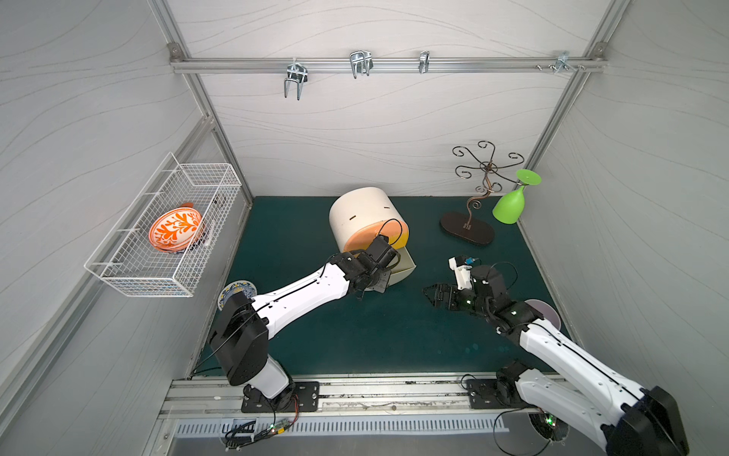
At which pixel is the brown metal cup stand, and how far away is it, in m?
(468, 228), 1.114 m
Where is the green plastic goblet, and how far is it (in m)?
(508, 210), 0.888 m
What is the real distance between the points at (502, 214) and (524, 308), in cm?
40.1
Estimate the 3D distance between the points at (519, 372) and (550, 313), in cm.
29.2
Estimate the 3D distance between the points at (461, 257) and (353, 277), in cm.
33.4
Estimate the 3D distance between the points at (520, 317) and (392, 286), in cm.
43.3
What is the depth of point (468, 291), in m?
0.712
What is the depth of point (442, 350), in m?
0.830
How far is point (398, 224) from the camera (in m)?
0.701
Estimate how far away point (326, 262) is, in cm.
56.7
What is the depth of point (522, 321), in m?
0.578
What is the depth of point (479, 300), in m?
0.671
